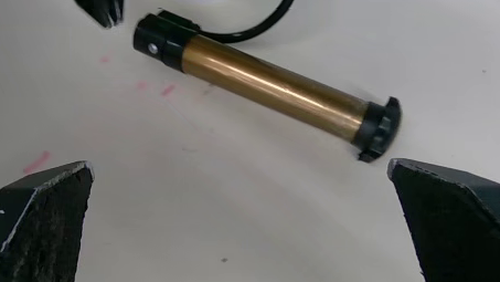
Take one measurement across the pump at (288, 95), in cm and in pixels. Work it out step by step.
Real span ≈ 18.6 cm
Edge pixels: (133, 36), (395, 136)
Span in the image = √((395 - 133)² + (136 - 36)²) = 280 px
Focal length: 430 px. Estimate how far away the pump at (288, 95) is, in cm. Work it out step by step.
Distance = focal length · real span / span in the image = 430 · 18.6 / 280 = 28.6 cm
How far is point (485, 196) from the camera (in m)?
0.072
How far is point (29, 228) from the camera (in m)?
0.068
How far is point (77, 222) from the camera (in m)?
0.094
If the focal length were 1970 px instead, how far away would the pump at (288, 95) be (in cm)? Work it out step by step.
Distance = focal length · real span / span in the image = 1970 · 18.6 / 280 = 130.9 cm
